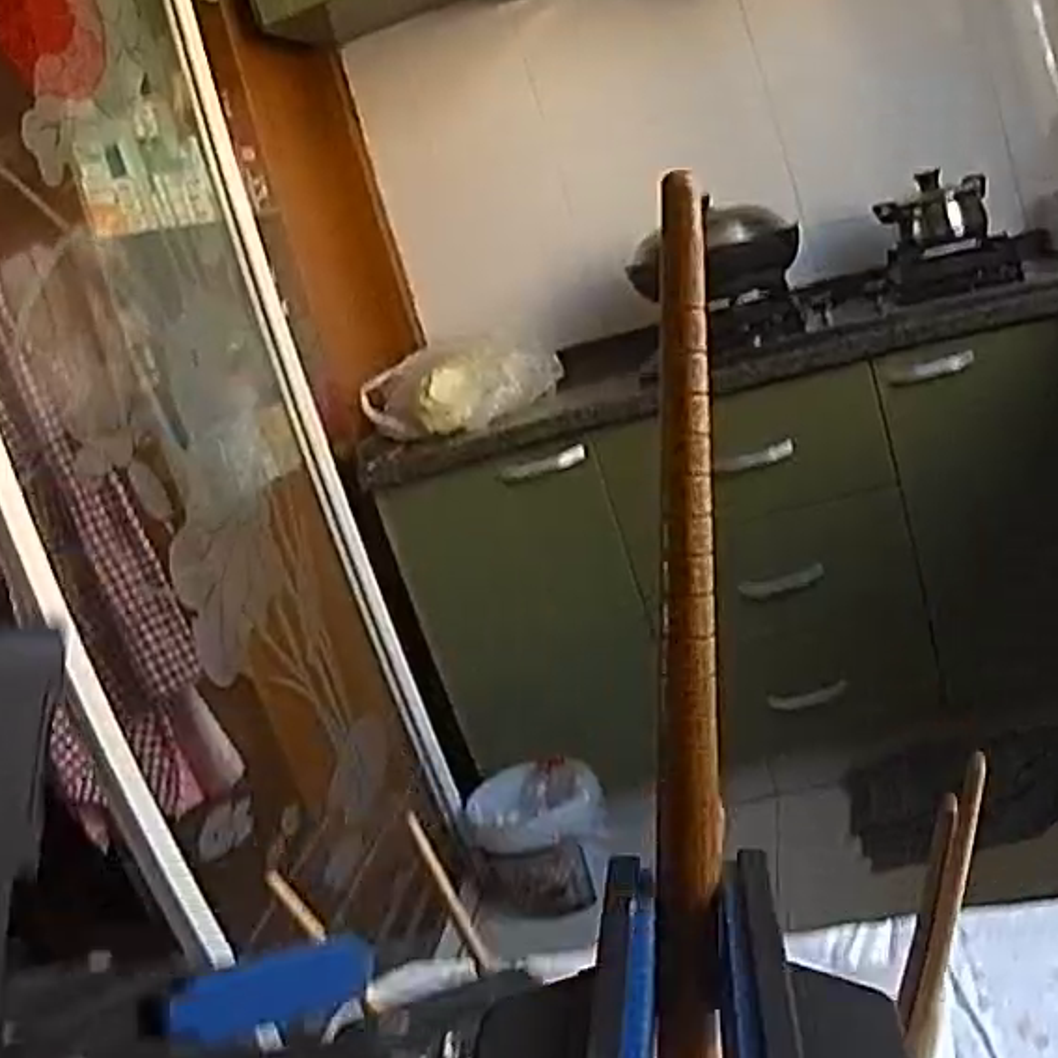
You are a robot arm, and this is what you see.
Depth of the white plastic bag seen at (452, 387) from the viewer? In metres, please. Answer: 1.934 m
